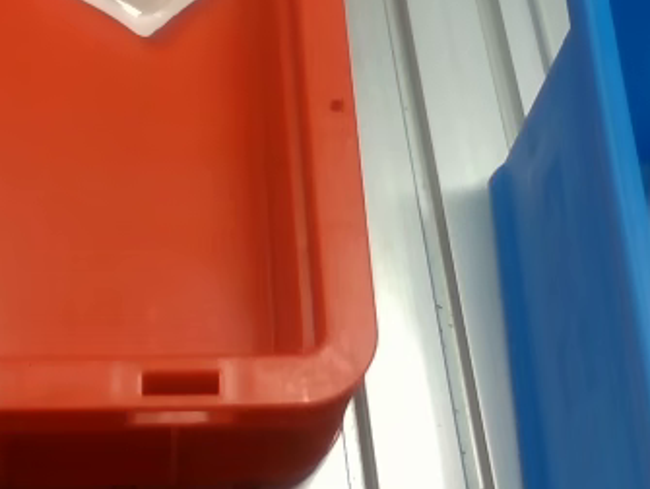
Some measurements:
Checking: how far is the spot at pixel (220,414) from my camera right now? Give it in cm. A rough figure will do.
Roughly 33 centimetres from the viewpoint.
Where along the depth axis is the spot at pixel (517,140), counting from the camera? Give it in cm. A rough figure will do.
Close to 44 centimetres.
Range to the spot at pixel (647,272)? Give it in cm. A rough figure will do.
It's about 31 centimetres away.
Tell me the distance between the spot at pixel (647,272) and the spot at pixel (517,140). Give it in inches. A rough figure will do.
5 inches
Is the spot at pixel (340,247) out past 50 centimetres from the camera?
No
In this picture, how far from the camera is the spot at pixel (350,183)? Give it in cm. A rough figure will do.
36 centimetres from the camera.
